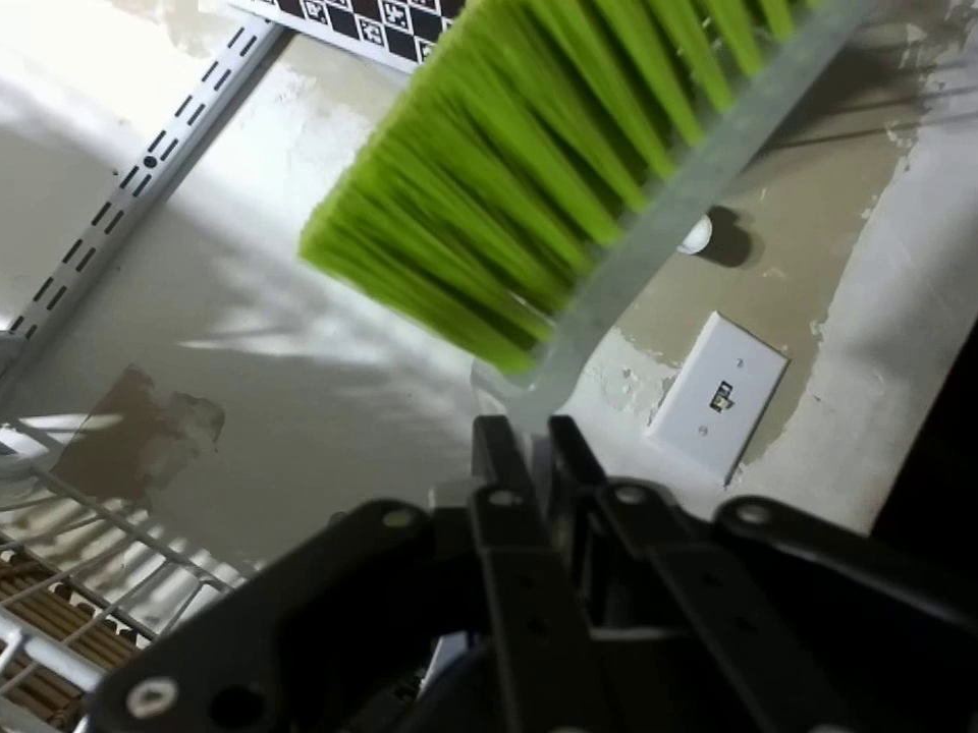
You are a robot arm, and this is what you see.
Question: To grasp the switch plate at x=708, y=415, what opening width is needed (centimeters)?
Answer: 6.9

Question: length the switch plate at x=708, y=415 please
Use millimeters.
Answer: 107

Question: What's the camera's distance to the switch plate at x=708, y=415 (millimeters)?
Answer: 551

